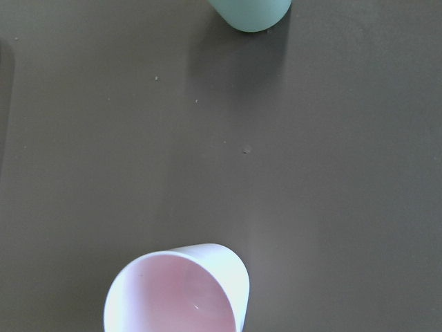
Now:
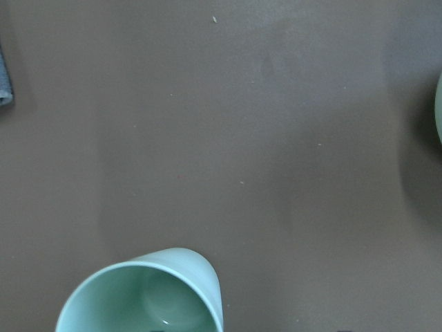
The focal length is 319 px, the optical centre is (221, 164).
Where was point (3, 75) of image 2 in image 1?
out of view
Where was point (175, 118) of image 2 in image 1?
out of view
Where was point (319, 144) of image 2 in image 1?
out of view
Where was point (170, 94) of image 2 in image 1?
out of view
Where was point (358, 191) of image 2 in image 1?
out of view
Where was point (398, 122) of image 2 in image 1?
out of view
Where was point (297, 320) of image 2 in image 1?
[361, 28]
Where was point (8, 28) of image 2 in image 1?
out of view
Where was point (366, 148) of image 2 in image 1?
out of view
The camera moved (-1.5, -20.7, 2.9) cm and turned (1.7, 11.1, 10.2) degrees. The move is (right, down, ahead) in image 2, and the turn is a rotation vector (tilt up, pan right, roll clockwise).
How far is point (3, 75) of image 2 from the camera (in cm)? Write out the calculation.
Match in image 1: out of view, so can't triangulate
Estimated depth ~ 23.6 cm
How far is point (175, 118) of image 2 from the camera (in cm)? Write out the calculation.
Match in image 1: out of view, so can't triangulate
Estimated depth ~ 23.0 cm
